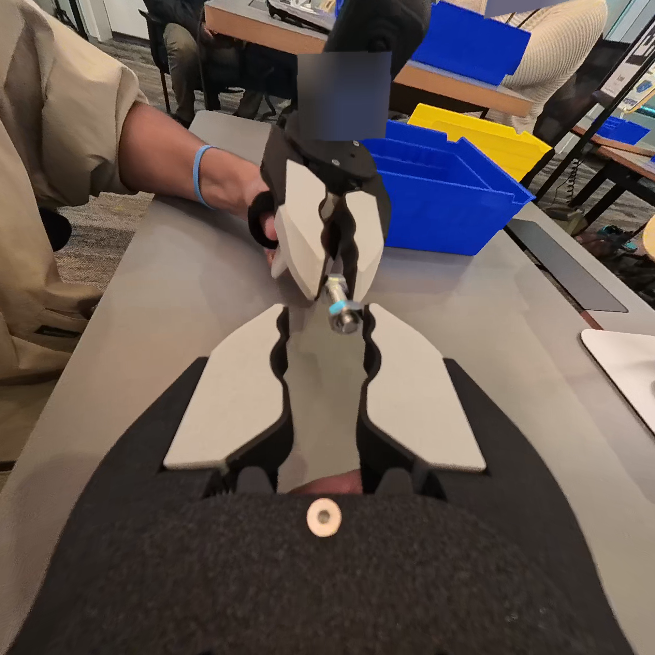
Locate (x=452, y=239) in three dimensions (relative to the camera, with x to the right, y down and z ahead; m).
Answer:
(0.181, -0.127, 0.396)

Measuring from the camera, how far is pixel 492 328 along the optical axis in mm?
331

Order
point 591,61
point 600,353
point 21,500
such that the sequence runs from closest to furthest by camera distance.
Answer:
point 21,500
point 600,353
point 591,61

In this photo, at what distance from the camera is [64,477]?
6.38 inches

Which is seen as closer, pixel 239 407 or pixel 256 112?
pixel 239 407

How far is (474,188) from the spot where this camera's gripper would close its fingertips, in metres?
0.294

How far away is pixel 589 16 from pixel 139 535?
1.396 m

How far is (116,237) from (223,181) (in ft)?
4.573

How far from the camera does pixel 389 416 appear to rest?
0.238 feet

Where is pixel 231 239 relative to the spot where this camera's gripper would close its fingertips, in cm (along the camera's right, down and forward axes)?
(-11.6, -9.7, 18.9)

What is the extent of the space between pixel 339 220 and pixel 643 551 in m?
0.332

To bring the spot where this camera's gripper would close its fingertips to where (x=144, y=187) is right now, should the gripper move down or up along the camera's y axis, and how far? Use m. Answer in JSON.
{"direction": "up", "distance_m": 0.164}

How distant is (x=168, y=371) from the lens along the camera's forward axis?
8.46 inches

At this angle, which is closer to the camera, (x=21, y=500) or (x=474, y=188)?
(x=21, y=500)

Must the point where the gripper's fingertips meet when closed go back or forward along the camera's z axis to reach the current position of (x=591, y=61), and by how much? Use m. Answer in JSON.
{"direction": "forward", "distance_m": 0.961}

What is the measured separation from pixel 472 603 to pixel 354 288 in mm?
134

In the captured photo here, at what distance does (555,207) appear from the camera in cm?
255.6

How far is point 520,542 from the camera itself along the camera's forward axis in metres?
0.050

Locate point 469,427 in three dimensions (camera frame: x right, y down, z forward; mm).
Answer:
(36, 25, 70)

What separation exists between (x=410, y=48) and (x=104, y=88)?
0.316m

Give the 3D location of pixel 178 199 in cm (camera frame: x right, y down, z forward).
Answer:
(-19.4, -16.7, 36.0)

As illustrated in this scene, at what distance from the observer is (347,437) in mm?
213

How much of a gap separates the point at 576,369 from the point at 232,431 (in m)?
0.398

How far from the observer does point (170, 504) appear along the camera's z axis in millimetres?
54

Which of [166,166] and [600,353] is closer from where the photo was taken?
[166,166]

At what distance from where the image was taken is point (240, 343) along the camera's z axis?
0.323 ft

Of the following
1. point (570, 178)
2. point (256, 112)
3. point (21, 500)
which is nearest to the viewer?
point (21, 500)
